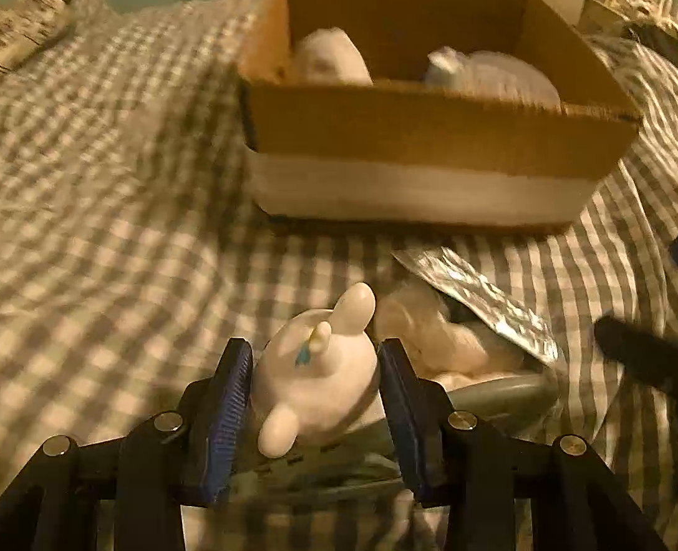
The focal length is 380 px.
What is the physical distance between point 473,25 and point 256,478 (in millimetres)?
356

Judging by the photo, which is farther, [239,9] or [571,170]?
[239,9]

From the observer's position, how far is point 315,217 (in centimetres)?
22.1

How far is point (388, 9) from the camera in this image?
0.863 ft

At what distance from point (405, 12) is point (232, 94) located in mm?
165

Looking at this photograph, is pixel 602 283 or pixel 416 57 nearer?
pixel 602 283

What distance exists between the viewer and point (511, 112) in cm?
15.0

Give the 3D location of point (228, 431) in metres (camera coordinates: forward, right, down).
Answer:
(0.085, -0.026, 0.038)

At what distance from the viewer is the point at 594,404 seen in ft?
0.563

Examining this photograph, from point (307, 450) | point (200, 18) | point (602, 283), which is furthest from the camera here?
point (200, 18)

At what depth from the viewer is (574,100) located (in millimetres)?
212

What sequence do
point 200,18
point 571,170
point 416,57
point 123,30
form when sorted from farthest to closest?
point 200,18, point 123,30, point 416,57, point 571,170

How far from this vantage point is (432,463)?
2.83 inches

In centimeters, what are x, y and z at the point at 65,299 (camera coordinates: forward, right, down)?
(14.0, -12.1, 1.3)

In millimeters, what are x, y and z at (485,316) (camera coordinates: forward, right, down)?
(156, 63, 18)

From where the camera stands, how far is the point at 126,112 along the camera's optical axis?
11.31 inches

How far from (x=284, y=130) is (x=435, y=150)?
0.072 meters

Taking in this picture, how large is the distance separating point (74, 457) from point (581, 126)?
0.753 ft

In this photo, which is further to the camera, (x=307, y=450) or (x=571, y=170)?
(x=571, y=170)

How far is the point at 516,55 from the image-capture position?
284mm

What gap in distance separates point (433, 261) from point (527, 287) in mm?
79

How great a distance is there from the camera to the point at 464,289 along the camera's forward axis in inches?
6.72

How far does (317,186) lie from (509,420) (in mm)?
144
